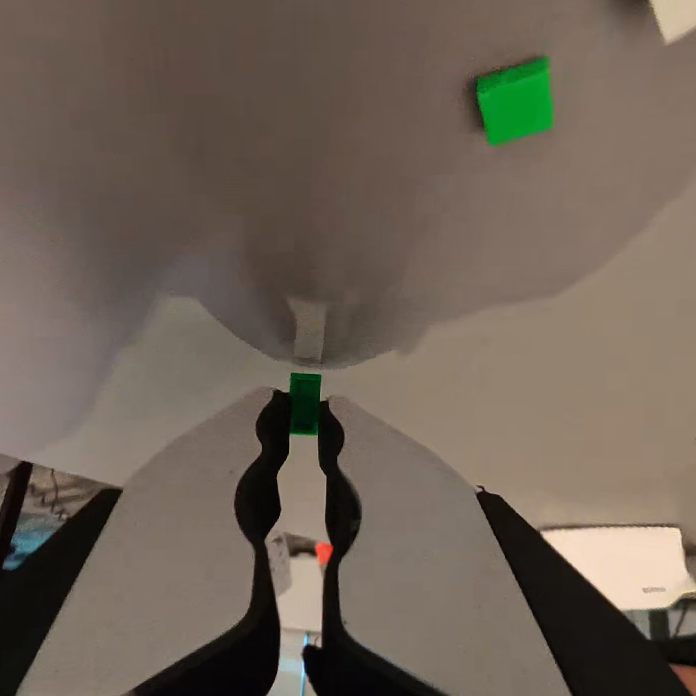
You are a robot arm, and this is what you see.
### camera to the small green tile at (304, 404) distance pls
Measure in cm.
13 cm

### I'm trying to figure out if the spot at pixel (242, 372) or the spot at pixel (117, 602) is closer to the camera. Which?
the spot at pixel (117, 602)

### Please tell me whether the spot at pixel (135, 366) or the spot at pixel (462, 672) is farther from the camera.
the spot at pixel (135, 366)

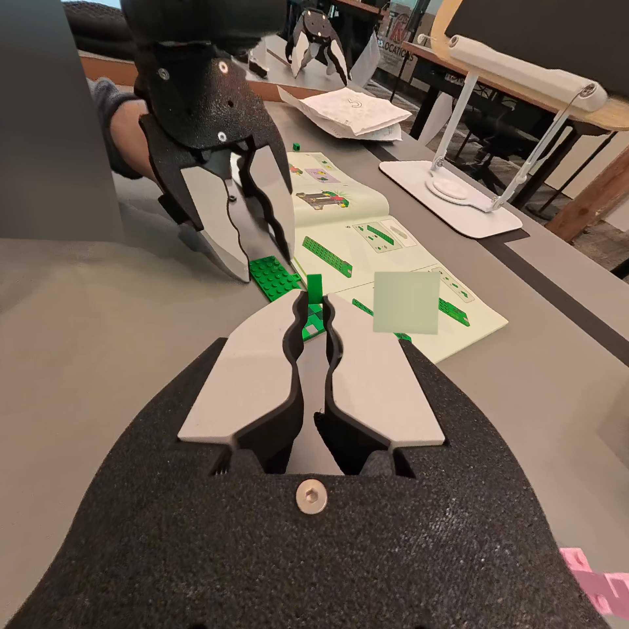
### camera to the small green tile at (314, 287) distance pls
Measure in cm.
14 cm

### I'm trying to figure out if the spot at pixel (153, 163) or the spot at pixel (556, 368) is closer to the camera. Which?
the spot at pixel (153, 163)

### Please tell me whether the spot at pixel (201, 360) or the spot at pixel (351, 258) is farther from the camera.
the spot at pixel (351, 258)

